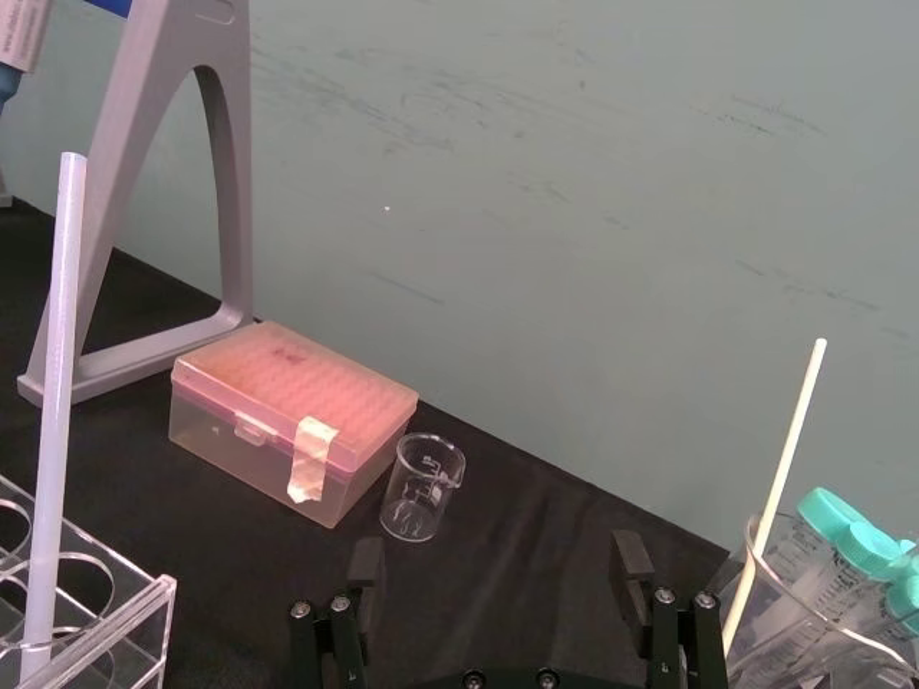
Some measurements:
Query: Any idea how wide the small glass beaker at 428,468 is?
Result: approximately 1.3 inches
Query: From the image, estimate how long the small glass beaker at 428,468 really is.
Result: approximately 2.4 inches
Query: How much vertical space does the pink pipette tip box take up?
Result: approximately 2.2 inches
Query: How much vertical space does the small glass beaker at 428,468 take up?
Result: approximately 1.8 inches
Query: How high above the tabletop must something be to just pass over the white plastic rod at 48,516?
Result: approximately 6.6 inches
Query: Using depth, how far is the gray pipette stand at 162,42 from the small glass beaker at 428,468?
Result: approximately 10.2 inches
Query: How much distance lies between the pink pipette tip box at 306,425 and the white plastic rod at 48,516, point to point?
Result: approximately 5.1 inches
